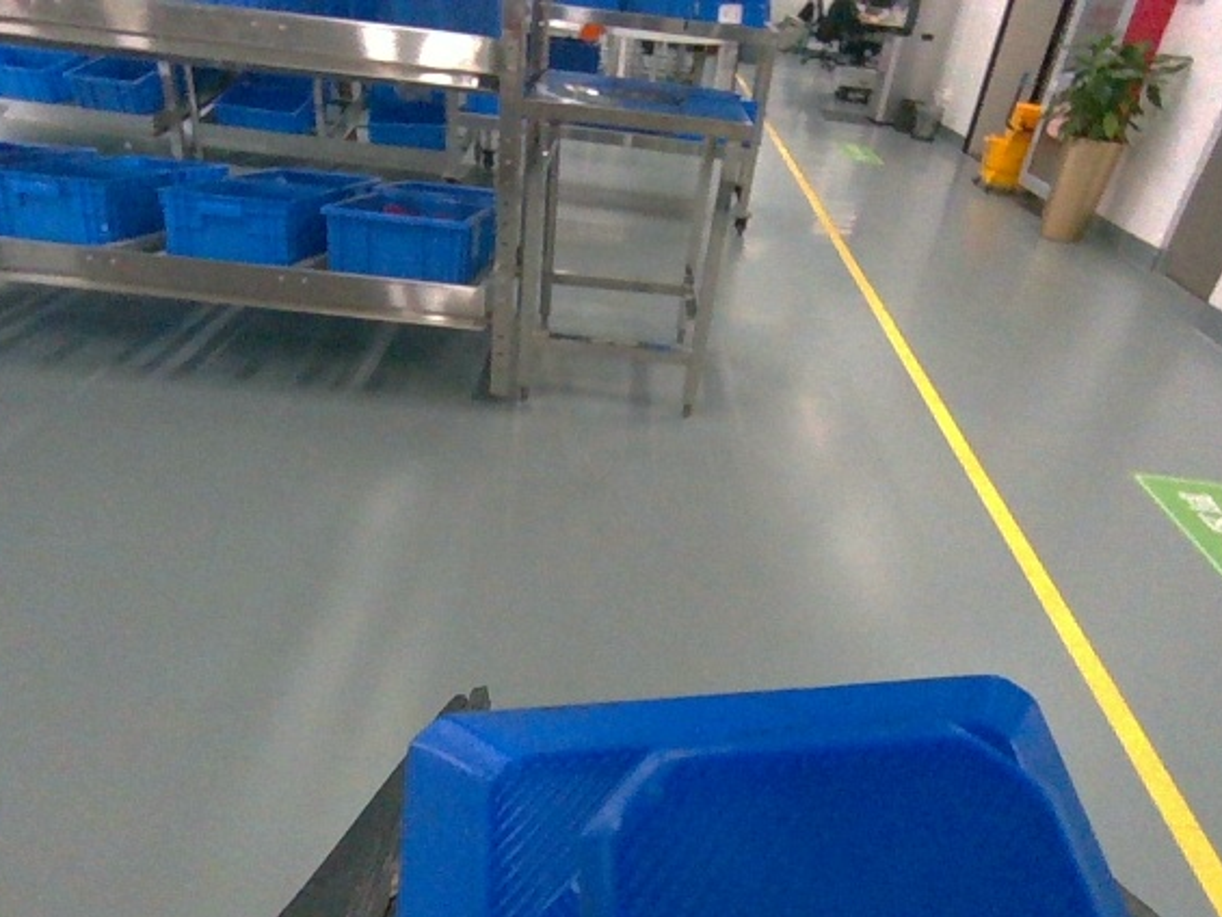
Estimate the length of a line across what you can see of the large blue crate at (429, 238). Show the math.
Actual span ≈ 36.3 cm
Opposite edges: (330, 230), (483, 243)
Span in pixels = sqrt((483 - 330)^2 + (243 - 230)^2) = 154 px
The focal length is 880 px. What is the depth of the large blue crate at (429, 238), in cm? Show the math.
Distance = focal length * actual span / span in pixels = 880 * 36.3 / 154 = 207.4 cm
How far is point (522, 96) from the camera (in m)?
1.990
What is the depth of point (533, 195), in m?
2.151
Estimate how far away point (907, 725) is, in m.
0.066
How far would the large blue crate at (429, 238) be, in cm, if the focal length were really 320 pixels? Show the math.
Distance = focal length * actual span / span in pixels = 320 * 36.3 / 154 = 75.4 cm
